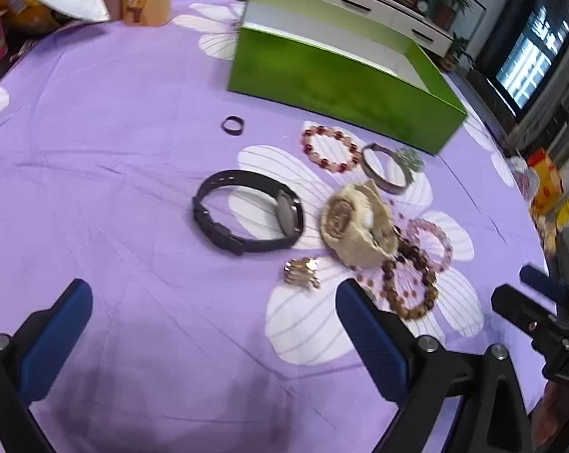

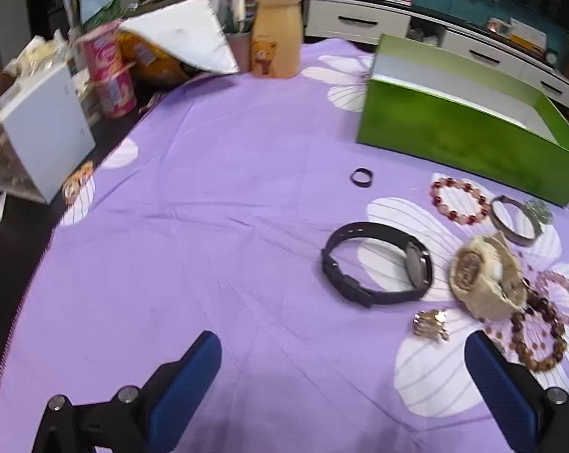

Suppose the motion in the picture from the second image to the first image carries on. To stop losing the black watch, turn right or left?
left
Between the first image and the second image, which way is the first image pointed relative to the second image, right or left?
right
